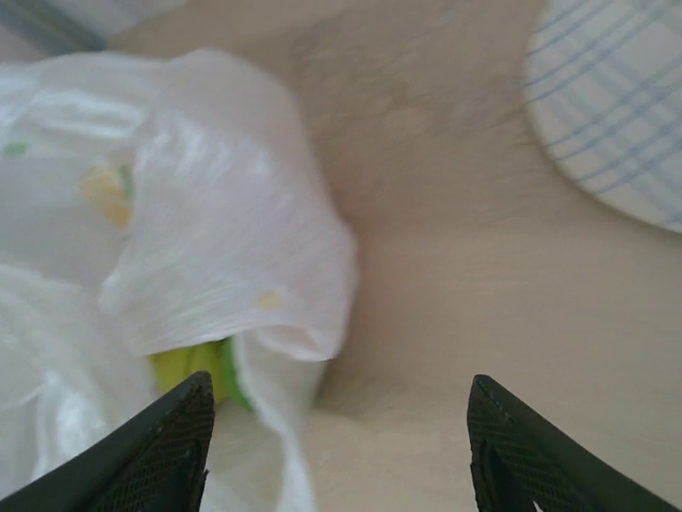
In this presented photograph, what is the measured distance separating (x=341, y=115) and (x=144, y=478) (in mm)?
367

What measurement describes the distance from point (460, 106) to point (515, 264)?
0.135 metres

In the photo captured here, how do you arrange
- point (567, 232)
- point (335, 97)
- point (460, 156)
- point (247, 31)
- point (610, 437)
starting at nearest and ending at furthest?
point (610, 437)
point (567, 232)
point (460, 156)
point (335, 97)
point (247, 31)

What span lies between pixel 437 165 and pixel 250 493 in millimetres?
295

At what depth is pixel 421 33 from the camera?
0.368 metres

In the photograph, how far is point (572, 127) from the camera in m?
0.272

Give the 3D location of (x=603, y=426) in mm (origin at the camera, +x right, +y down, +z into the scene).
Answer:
(145, 95, 228)

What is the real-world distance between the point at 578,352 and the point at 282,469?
0.225 m

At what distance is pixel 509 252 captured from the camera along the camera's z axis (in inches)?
10.99

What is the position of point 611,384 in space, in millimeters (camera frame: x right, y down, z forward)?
(152, 73, 231)

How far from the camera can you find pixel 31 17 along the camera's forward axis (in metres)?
0.669

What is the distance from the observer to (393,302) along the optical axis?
1.030 ft

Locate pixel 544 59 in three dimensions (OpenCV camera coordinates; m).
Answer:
(0.145, -0.137, 0.294)

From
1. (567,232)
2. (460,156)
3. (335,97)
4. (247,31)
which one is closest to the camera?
(567,232)

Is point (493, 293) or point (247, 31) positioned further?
point (247, 31)

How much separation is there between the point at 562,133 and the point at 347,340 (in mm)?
208

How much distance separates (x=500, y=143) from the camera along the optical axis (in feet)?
0.995

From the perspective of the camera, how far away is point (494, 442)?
81 millimetres

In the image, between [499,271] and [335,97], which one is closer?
[499,271]

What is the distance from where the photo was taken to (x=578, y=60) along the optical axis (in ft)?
0.931

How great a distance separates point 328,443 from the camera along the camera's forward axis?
1.017 ft

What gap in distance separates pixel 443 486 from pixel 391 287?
0.445 ft

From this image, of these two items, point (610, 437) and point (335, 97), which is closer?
point (610, 437)
